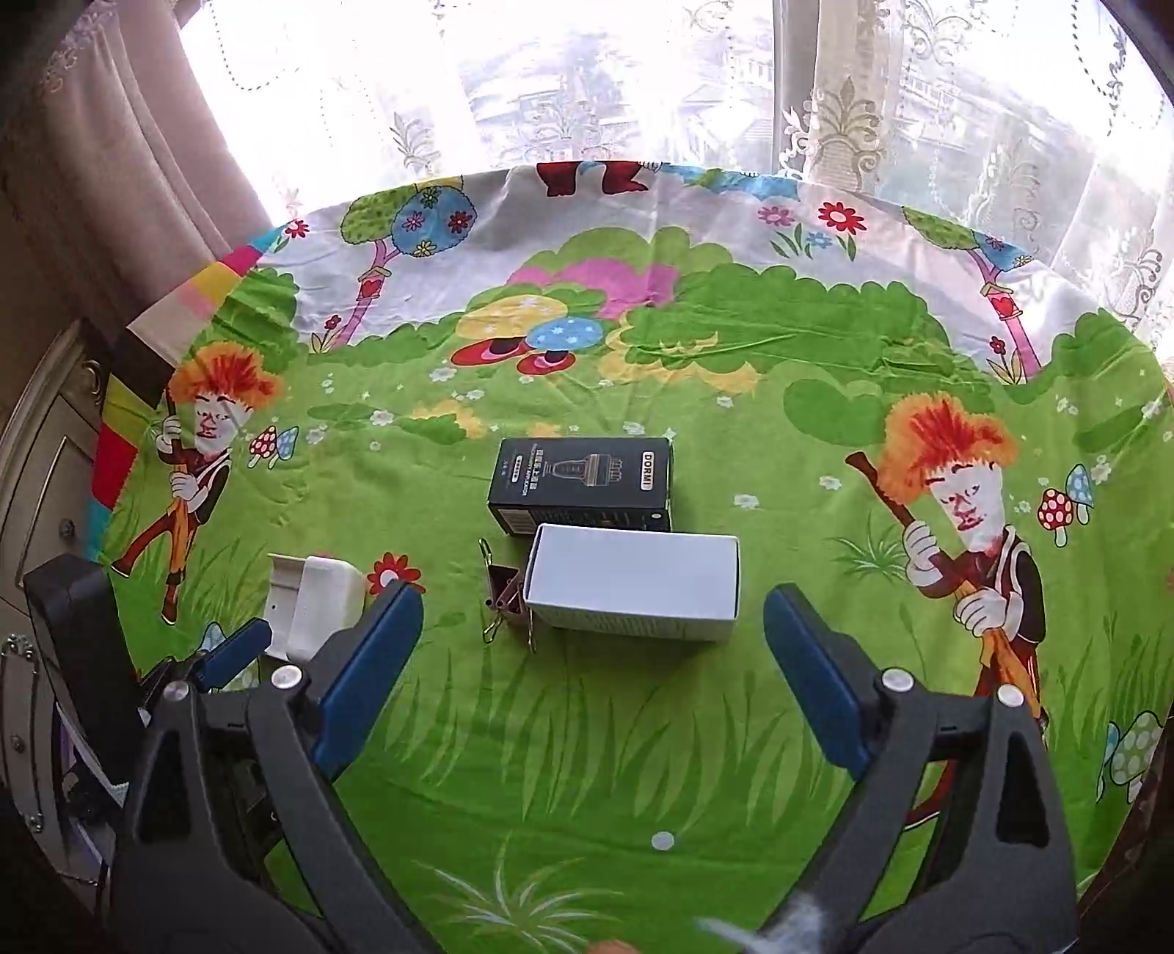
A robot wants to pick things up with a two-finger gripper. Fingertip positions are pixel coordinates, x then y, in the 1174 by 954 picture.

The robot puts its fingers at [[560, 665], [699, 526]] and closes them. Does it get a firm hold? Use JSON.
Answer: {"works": true}

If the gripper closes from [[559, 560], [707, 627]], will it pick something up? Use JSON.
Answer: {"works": false, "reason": "too_narrow"}

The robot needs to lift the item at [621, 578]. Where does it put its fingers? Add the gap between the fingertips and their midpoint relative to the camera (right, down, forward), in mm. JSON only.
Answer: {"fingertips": [[624, 682], [652, 514]], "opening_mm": 80, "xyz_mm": [20, 61, 193]}

